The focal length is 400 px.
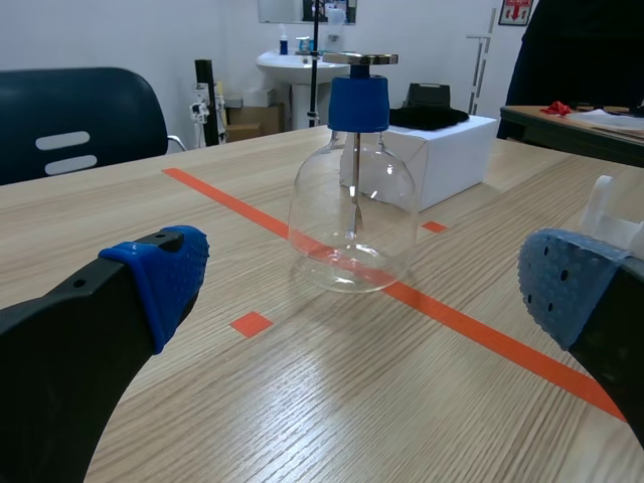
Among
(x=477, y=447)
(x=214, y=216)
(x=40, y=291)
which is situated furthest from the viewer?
(x=214, y=216)

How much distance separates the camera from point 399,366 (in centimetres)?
23.0

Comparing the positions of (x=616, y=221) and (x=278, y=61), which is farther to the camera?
(x=278, y=61)

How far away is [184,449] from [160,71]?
2353 mm

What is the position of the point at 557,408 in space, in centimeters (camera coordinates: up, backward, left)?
(-8.4, -20.7, -12.3)

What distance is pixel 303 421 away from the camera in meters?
0.196

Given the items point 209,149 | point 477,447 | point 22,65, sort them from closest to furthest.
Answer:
point 477,447
point 209,149
point 22,65

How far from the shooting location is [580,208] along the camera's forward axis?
449mm

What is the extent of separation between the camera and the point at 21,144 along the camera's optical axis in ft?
2.512

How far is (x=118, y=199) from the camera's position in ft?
1.413

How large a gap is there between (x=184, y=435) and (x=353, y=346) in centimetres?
10.5

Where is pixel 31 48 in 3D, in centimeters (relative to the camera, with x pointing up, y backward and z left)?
(86.9, -170.3, 127.6)

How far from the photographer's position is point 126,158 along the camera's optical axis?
3.037 feet

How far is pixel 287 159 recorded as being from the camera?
0.571 metres

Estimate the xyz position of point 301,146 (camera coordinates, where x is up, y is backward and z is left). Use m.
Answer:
(0.165, -0.639, 0.039)

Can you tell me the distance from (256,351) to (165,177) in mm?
337

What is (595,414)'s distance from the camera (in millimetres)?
204

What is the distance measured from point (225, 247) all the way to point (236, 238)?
0.017 m

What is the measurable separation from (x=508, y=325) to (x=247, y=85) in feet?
8.598

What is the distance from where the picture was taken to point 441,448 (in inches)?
7.29

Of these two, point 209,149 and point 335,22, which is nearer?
point 209,149

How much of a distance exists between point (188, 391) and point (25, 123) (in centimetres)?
81.9

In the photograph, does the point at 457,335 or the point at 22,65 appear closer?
the point at 457,335
